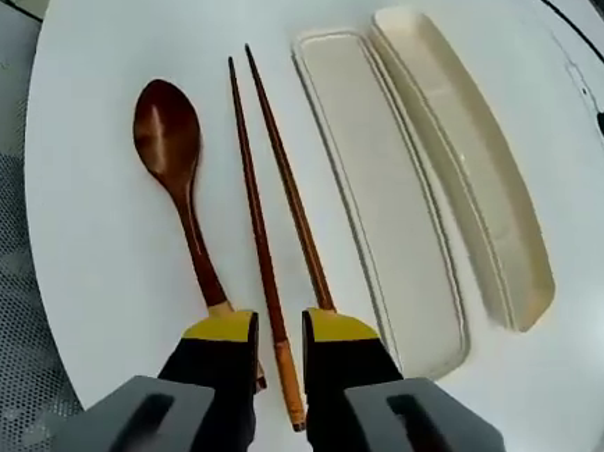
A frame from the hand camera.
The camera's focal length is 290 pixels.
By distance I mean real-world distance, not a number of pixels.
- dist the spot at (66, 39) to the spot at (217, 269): 24 centimetres
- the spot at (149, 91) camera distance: 14 centimetres
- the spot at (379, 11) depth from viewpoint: 16 centimetres
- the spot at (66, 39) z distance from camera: 15 centimetres
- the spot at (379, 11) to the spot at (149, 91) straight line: 17 centimetres
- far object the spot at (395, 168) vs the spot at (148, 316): the spot at (395, 168)
